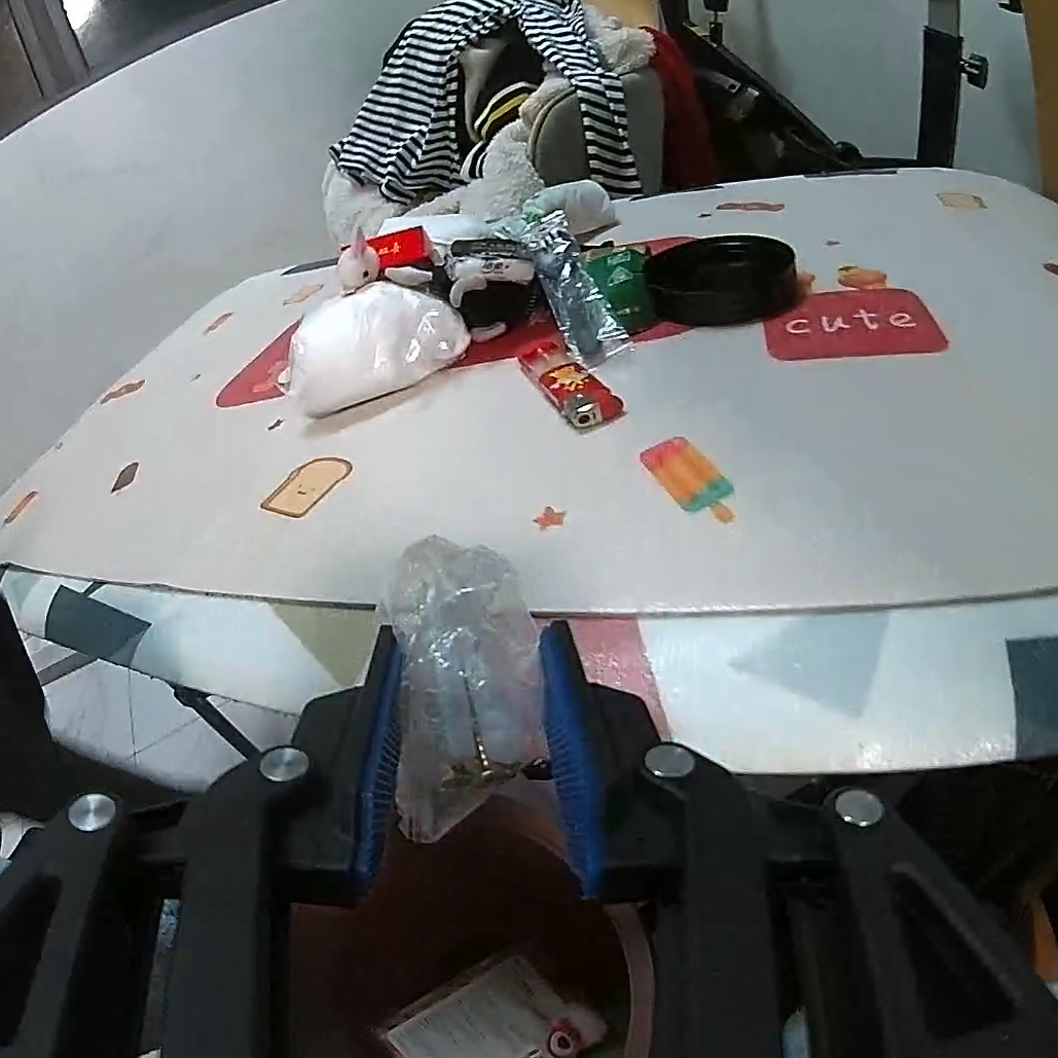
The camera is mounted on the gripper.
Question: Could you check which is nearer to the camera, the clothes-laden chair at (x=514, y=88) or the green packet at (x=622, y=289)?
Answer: The green packet is closest.

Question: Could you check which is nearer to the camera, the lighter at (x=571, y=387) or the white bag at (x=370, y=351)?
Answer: The lighter is closest.

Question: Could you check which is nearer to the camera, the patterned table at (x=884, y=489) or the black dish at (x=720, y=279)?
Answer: The patterned table is closest.

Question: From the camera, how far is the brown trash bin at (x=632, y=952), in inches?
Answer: I'd say 8.7 in.

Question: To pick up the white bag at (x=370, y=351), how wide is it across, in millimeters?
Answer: roughly 63 mm

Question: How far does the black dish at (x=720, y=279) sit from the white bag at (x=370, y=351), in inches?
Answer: About 7.8 in apart.

